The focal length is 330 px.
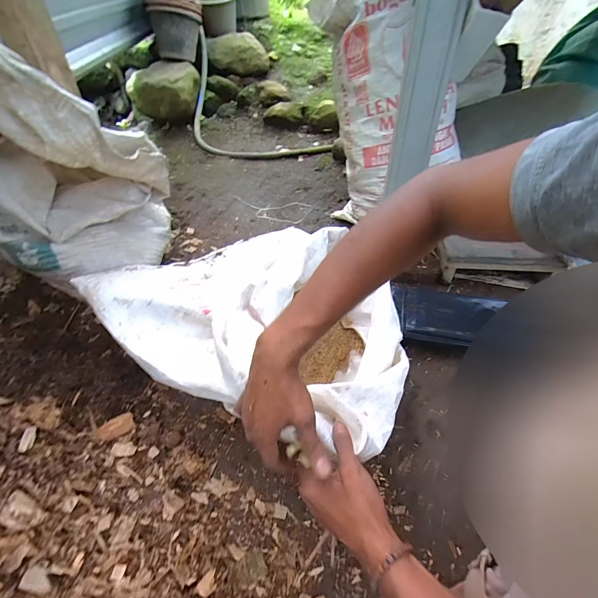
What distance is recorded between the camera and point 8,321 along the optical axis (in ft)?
2.43

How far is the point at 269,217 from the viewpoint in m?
1.05

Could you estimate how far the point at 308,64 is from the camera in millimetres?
1688

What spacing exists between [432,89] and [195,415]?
0.69 meters

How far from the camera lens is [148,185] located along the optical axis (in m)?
0.75

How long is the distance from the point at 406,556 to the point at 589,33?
1777 millimetres

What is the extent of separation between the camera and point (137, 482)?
50.7 cm

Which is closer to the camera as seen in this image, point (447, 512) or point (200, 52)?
point (447, 512)

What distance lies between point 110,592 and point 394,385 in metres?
0.43

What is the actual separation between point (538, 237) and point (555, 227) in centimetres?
1.5

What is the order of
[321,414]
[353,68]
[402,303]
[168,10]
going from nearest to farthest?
[321,414] → [402,303] → [353,68] → [168,10]

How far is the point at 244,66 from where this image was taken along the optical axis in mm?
1552

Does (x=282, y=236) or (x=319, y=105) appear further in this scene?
(x=319, y=105)

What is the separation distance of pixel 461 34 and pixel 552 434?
0.68 metres

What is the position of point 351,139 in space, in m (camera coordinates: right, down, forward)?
(0.145, -0.442, 0.911)

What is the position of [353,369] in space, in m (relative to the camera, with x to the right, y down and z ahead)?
(0.099, 0.127, 0.593)

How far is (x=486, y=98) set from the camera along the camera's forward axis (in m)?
1.04

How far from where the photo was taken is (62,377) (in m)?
0.57

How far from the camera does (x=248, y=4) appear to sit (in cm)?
160.3

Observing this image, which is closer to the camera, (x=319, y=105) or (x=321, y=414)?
(x=321, y=414)

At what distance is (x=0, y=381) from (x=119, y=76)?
176.8cm

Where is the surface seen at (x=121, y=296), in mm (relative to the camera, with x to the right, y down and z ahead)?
(-306, -4, 566)

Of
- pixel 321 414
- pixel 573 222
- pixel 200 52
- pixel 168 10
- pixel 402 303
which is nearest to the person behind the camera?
pixel 573 222
